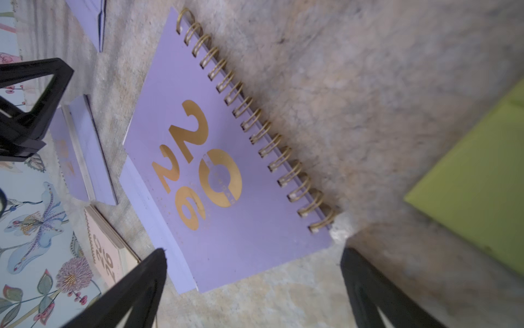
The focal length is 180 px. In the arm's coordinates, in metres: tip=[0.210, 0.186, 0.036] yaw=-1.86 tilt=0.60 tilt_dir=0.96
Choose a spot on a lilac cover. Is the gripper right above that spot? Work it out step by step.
Lilac cover: pixel (252, 236)
Spot straight below the gripper: (274, 239)
Error right in the image ≈ -0.016 m
Error up in the image ≈ -0.005 m
Image right, in the arm's axes = (cos(yaw), sin(yaw)) = (cos(-1.86), sin(-1.86)) = (-0.285, -0.958)
Image up, in the arm's axes = (-sin(yaw), cos(yaw)) = (0.958, -0.285)
Move = error right × image right + error up × image up = -0.016 × (-0.285, -0.958) + (-0.005) × (0.958, -0.285) = (0.000, 0.017) m
New position = tip + move = (0.210, 0.186) + (0.000, 0.017) = (0.210, 0.203) m
Length of the move = √(0.000² + 0.017²) = 0.017 m
Lined up (within 0.02 m)? 0.017 < 0.02, so yes
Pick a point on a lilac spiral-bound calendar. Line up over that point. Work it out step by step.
Lilac spiral-bound calendar: pixel (246, 217)
Spot straight below the gripper: (274, 239)
Error right in the image ≈ -0.021 m
Error up in the image ≈ 0.006 m
Image right, in the arm's axes = (cos(yaw), sin(yaw)) = (cos(-1.86), sin(-1.86)) = (-0.285, -0.958)
Image up, in the arm's axes = (-sin(yaw), cos(yaw)) = (0.958, -0.285)
Move = error right × image right + error up × image up = -0.021 × (-0.285, -0.958) + 0.006 × (0.958, -0.285) = (0.012, 0.018) m
New position = tip + move = (0.210, 0.186) + (0.012, 0.018) = (0.222, 0.204) m
Length of the move = √(0.012² + 0.018²) = 0.022 m
Lined up already (within 0.02 m)? 0.022 ≥ 0.02, so no
